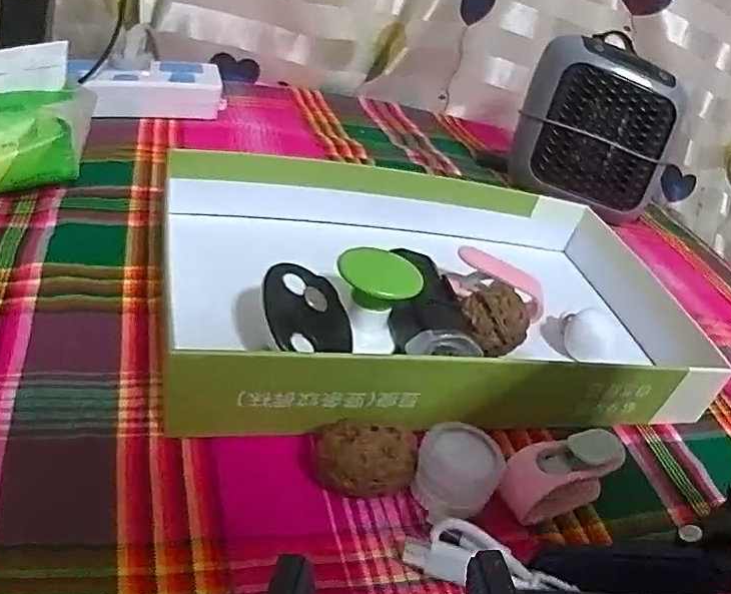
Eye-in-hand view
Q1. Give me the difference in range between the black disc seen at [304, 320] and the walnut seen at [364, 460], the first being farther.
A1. 1.9 in

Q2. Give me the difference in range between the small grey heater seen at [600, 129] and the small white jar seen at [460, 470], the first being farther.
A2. 9.7 in

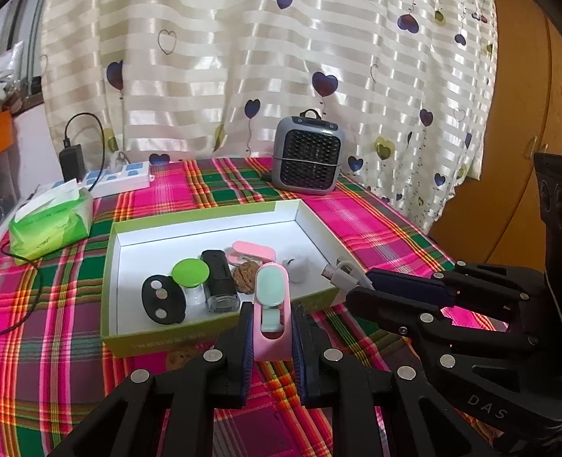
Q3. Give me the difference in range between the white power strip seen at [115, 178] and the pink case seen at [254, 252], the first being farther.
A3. 3.8 in

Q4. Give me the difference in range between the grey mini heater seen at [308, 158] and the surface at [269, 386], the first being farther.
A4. 9.1 in

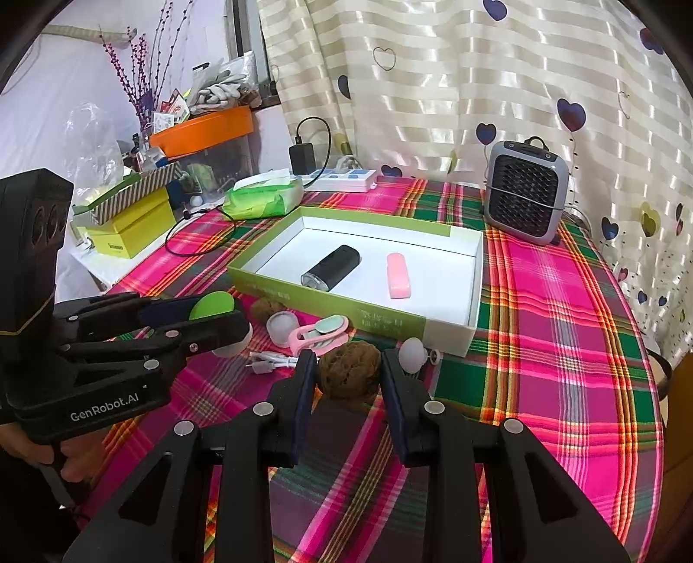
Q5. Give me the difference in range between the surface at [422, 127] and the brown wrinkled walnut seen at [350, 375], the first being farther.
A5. 13.3 in

